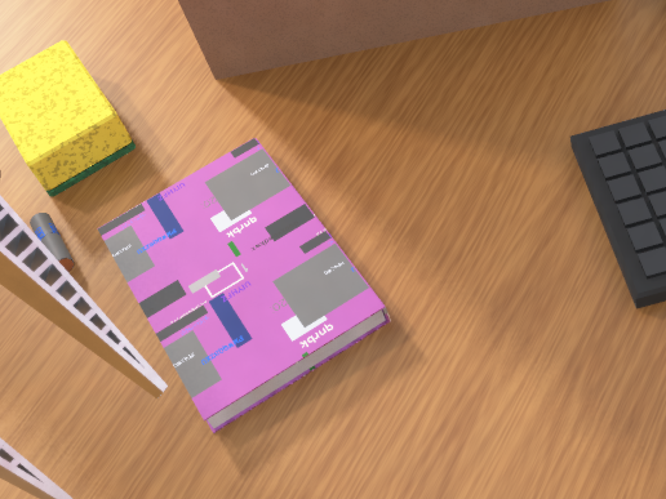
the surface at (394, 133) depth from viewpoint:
73 centimetres
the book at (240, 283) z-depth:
67 centimetres
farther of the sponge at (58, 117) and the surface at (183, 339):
The sponge at (58, 117)
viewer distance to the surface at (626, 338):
59 centimetres
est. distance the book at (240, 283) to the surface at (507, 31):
27 centimetres
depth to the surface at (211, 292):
67 centimetres
